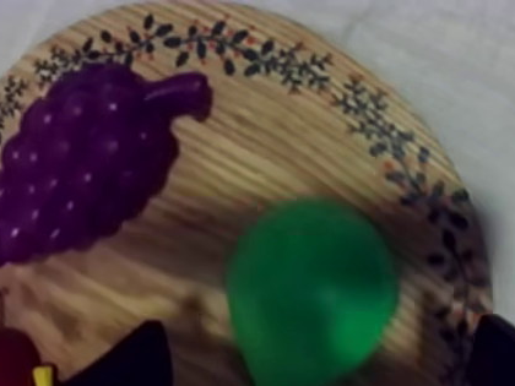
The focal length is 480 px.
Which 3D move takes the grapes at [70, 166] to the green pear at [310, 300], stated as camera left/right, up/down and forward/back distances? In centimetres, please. Right by 9.7 centimeters / down by 5.0 centimeters / back by 1.3 centimeters
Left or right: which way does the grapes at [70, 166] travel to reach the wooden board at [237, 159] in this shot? Right
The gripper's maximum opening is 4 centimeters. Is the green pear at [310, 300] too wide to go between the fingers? Yes
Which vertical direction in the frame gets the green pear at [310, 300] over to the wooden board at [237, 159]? Up
